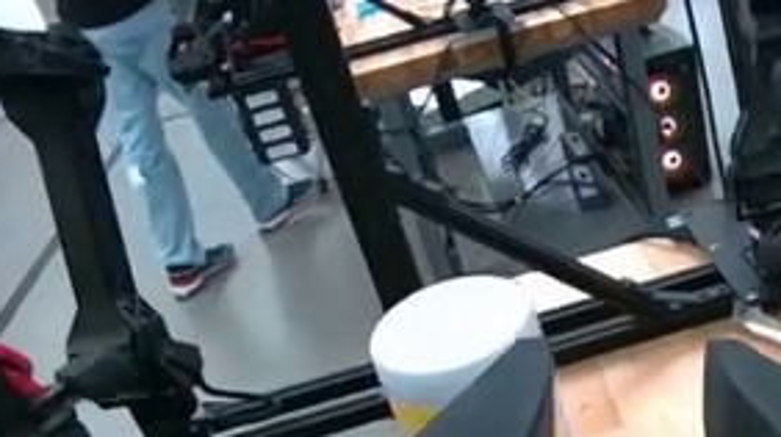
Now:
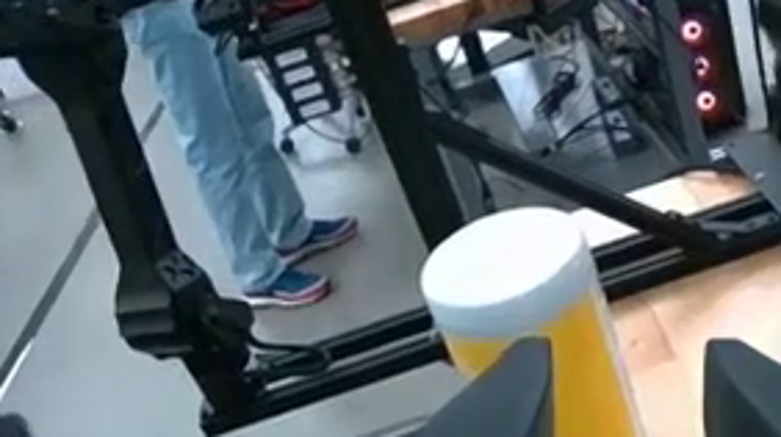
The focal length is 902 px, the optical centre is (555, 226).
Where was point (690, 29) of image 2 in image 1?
[659, 89]
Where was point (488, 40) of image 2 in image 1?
[461, 88]
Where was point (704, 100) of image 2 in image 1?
[670, 160]
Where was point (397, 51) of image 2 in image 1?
[358, 106]
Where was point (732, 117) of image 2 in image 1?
[696, 178]
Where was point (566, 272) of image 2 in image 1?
[513, 343]
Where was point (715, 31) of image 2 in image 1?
[683, 92]
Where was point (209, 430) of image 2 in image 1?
out of view
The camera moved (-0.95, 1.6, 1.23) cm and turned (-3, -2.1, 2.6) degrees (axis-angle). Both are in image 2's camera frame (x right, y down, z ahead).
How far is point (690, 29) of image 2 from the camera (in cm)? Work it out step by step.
Same point in image 1: (659, 89)
Lens distortion: small
With the camera's turn undone = (659, 89) rotated by (3, 2.1, -2.6) degrees = (686, 34)
Shift in y = 34 - 29 = 5 px, too small to triangulate
Depth ≈ 260.1 cm
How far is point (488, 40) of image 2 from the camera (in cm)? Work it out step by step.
Same point in image 1: (461, 88)
Lens distortion: small
With the camera's turn undone = (461, 88) rotated by (3, 2.1, -2.6) degrees = (486, 43)
Shift in y = 43 - 40 = 3 px, too small to triangulate
Depth ≈ 360.6 cm
